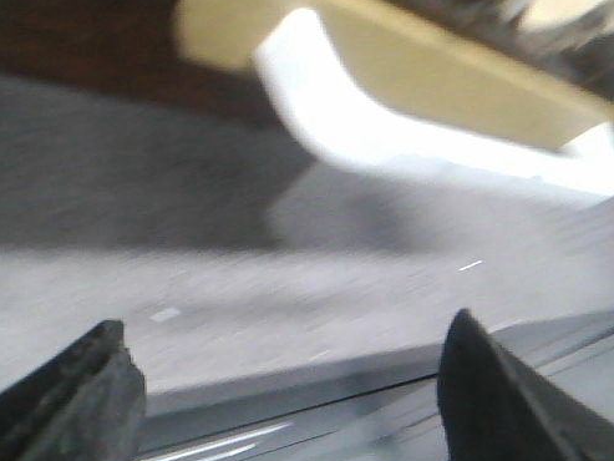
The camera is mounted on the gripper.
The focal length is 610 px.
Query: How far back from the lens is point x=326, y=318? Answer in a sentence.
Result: Point x=326, y=318 sits 30 cm from the camera.
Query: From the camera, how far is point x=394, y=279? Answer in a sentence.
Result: In camera coordinates, point x=394, y=279 has a depth of 35 cm.
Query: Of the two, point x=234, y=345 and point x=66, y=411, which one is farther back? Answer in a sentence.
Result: Between point x=66, y=411 and point x=234, y=345, the one that lies farther from the camera is point x=234, y=345.
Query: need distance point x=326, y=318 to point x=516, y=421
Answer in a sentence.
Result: In the real scene, point x=326, y=318 and point x=516, y=421 are separated by 22 cm, point to point.
